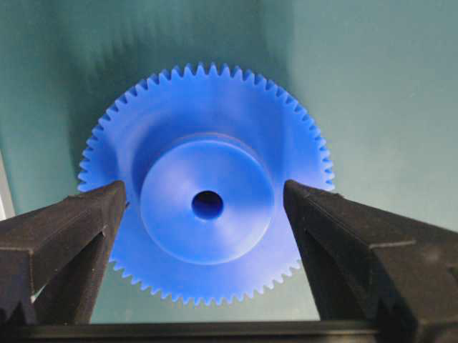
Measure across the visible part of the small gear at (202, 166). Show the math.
Physical span ≈ 10.2 cm
Endpoints: (160, 73), (259, 292)
Span in the image = √((259 − 160)² + (292 − 73)²) = 240 px
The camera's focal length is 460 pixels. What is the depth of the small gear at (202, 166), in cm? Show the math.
Distance from the camera = focal length × physical span / span in the image = 460 × 10.2 / 240 = 19.6 cm
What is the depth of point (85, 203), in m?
0.134
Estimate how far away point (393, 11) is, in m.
0.177
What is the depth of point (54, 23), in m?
0.175
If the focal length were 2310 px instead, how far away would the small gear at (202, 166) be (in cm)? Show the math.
Distance from the camera = focal length × physical span / span in the image = 2310 × 10.2 / 240 = 98.2 cm
